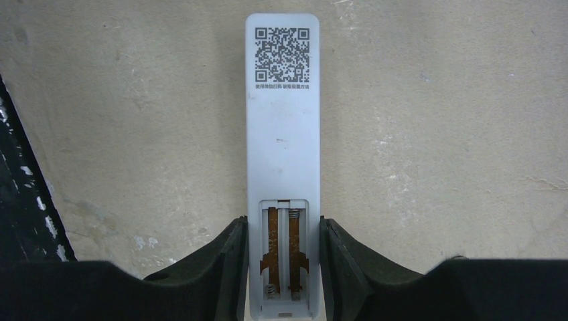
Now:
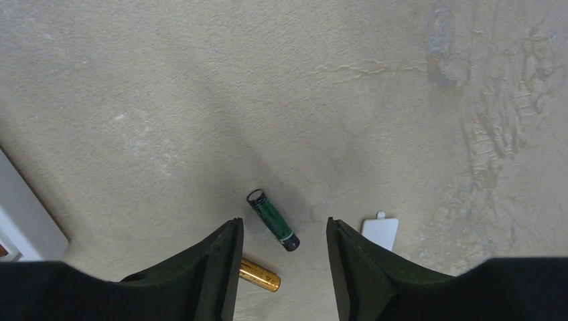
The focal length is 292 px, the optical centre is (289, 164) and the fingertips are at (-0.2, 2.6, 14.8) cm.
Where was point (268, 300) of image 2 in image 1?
out of view
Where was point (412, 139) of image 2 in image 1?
out of view
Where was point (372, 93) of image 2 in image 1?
[557, 203]
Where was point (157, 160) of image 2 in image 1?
[401, 213]
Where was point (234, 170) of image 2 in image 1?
[447, 236]
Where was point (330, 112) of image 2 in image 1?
[526, 209]
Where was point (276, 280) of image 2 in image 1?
out of view
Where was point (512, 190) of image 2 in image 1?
out of view
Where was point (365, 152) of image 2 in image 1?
[543, 248]
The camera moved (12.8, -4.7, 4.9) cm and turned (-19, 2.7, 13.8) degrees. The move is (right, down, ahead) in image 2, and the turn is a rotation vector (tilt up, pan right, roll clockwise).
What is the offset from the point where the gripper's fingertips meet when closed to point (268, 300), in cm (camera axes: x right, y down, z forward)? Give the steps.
Same point in image 1: out of view, so can't triangulate
Estimated depth ≈ 19.6 cm
Right of the camera = (x - centre x) · depth / focal length = (268 - 289) · 19.6 / 292 = -1.4 cm
Down from the camera = (y - centre y) · depth / focal length = (300 - 164) · 19.6 / 292 = 9.1 cm
Offset = (right, down, depth) - fingertips = (-1.4, 9.1, 19.6) - (-0.2, 2.6, 14.8) = (-1.2, 6.5, 4.8) cm
Between the fingers? no
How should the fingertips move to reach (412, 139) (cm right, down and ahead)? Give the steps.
Same point in image 1: out of view, so can't triangulate
Estimated depth ≈ 16.6 cm
Right of the camera = (x - centre x) · depth / focal length = (412 - 289) · 16.6 / 292 = 7.0 cm
Down from the camera = (y - centre y) · depth / focal length = (139 - 164) · 16.6 / 292 = -1.4 cm
Offset = (right, down, depth) - fingertips = (7.0, -1.4, 16.6) - (-0.2, 2.6, 14.8) = (7.2, -4.0, 1.8) cm
Between the fingers? no
